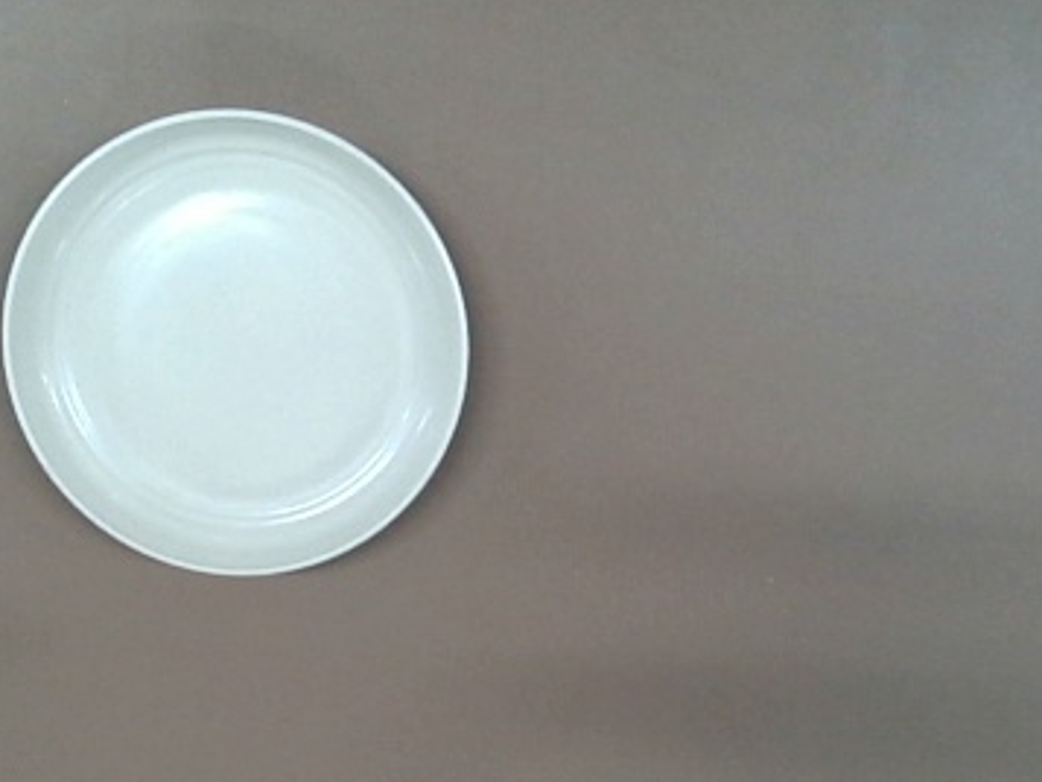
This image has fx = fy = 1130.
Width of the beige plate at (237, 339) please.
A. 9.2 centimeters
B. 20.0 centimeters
B
